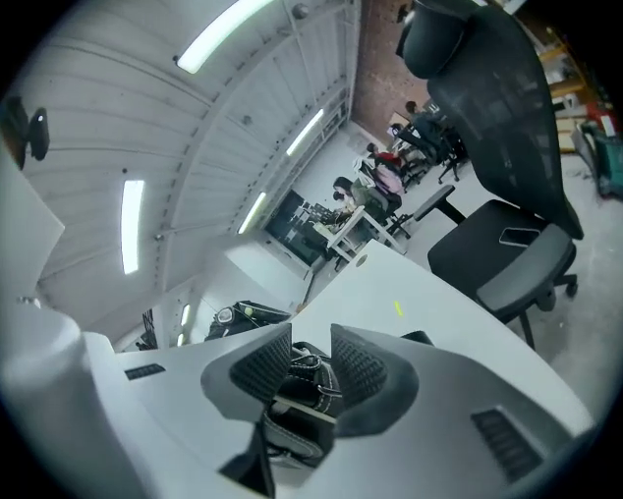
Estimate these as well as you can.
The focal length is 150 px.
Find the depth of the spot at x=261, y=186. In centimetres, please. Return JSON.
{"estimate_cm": 329.0}

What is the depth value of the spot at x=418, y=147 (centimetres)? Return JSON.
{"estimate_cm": 155.8}

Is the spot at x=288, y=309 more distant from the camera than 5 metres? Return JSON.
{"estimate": false}

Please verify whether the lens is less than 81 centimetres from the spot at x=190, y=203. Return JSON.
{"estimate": false}

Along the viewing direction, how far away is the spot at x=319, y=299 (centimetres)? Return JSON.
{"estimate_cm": 62.3}

